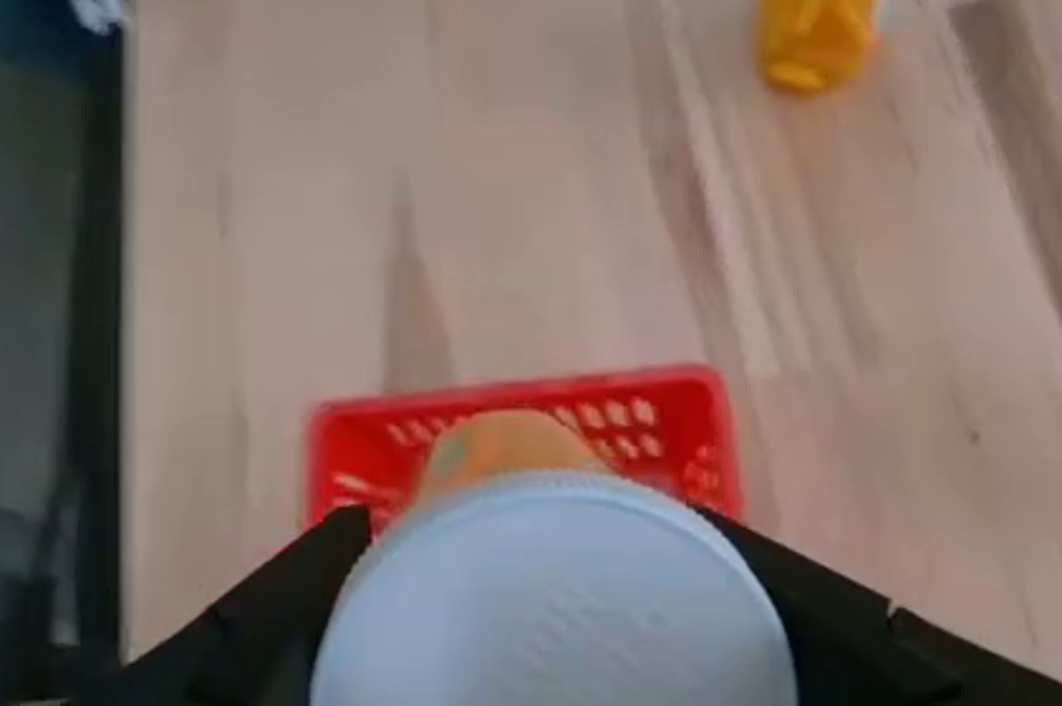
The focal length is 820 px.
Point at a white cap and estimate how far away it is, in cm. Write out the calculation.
Position in the image: (553, 694)
Endpoints: (319, 660), (790, 660)
Size in the image = 790 − 319 = 471 px
True size ≈ 4.1 cm
Distance = focal length × true size / size in the image = 820 × 4.1 / 471 = 7.1 cm
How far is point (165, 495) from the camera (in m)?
0.303
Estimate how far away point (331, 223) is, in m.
0.314
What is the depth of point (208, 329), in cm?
31.7
